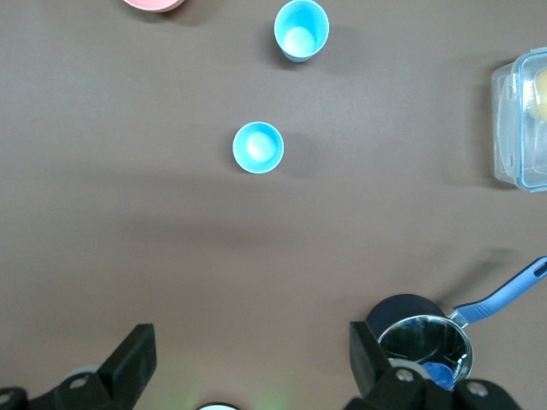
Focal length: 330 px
tool-frame up/down offset to the blue cup at pixel 259,147 (cm; use signs: + is up) = 11.3
range to the blue cup at pixel 259,147 (cm) = 57.0
